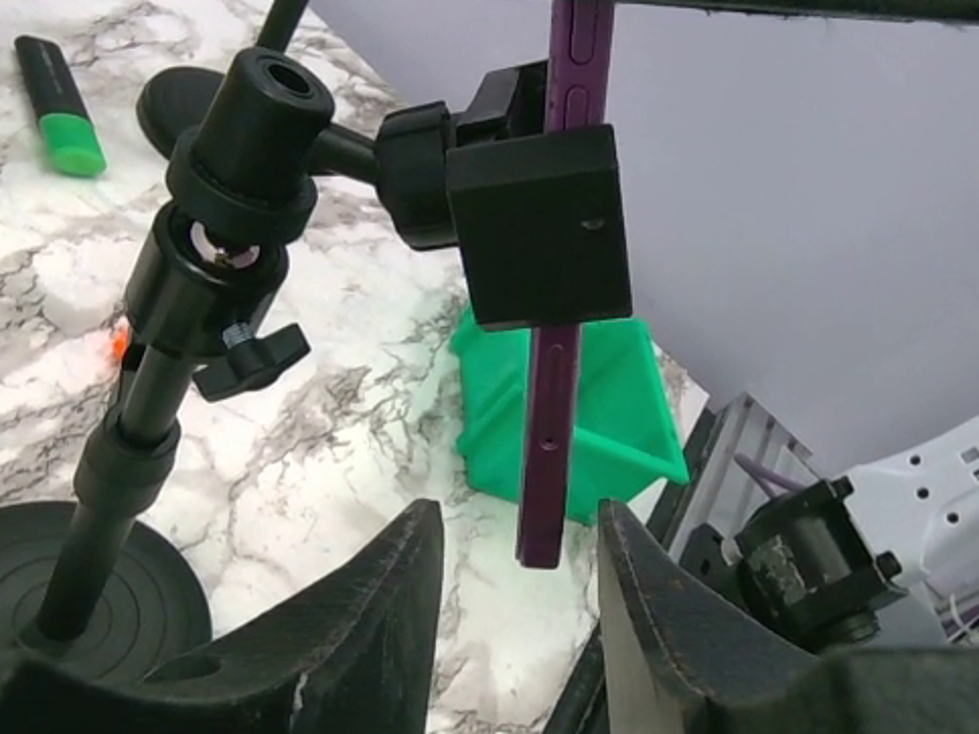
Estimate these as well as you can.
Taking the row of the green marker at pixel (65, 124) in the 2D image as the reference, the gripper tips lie below it.
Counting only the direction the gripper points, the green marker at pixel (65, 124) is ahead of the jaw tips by 32.0 centimetres.
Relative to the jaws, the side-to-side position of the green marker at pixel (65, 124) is 26.3 centimetres left.
